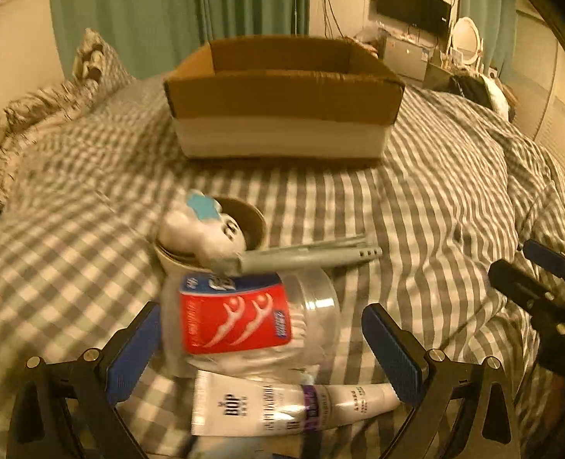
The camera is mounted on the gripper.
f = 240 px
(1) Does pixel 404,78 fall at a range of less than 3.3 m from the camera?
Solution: yes
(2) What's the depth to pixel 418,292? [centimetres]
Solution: Roughly 15.7 cm from the viewpoint.
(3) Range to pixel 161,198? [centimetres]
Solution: 21.1 cm, roughly.
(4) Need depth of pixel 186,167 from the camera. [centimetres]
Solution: Pixel 186,167 sits about 24.0 cm away.
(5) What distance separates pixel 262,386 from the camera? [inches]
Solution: Maybe 3.7 in.
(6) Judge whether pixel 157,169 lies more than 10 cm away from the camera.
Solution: yes
